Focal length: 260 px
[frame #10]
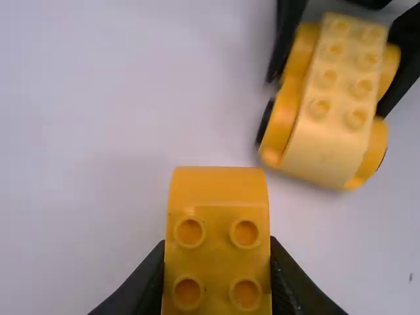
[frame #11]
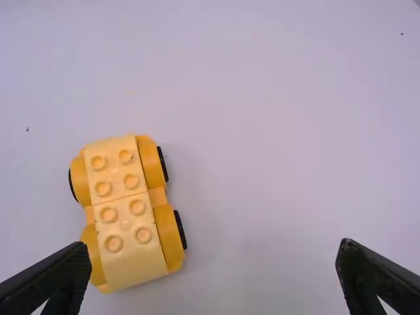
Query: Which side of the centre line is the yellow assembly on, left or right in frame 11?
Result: left
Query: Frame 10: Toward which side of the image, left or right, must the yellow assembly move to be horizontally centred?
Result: left
